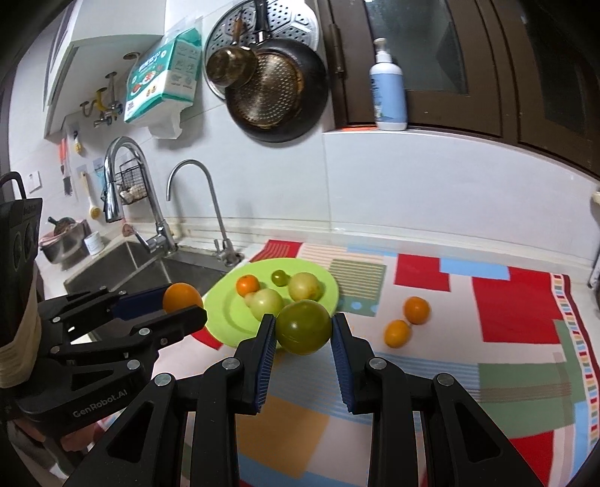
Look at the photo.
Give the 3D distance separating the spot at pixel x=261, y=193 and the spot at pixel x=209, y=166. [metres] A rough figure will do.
0.17 metres

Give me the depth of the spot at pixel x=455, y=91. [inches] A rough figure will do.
11 inches

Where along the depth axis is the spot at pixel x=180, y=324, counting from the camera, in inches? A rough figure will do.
5 inches

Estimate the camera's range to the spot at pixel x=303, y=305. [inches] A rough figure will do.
4 inches

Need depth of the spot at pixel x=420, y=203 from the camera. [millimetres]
379 millimetres

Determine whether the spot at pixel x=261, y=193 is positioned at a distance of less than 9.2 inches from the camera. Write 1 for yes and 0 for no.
0

